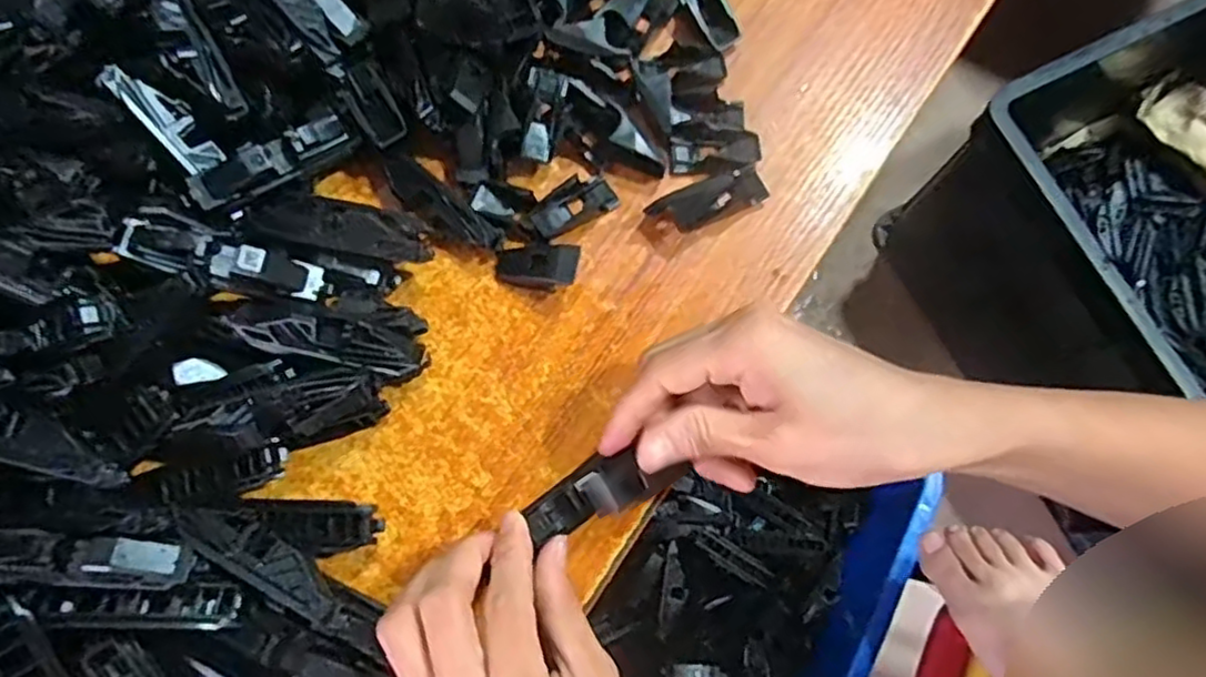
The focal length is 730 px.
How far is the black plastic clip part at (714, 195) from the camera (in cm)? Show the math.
Edge pixels: (647, 216), (757, 172)
Real span ~ 5.4 cm
Apparent span = sqrt((757 - 647)**2 + (216 - 172)**2) = 118 px
Depth = focal length * real span / apparent span = 730 * 5.4 / 118 = 33.4 cm
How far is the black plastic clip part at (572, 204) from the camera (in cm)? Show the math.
Edge pixels: (526, 228), (611, 187)
Real span ~ 4.3 cm
Apparent span = sqrt((611 - 526)**2 + (228 - 187)**2) = 94 px
Depth = focal length * real span / apparent span = 730 * 4.3 / 94 = 33.4 cm
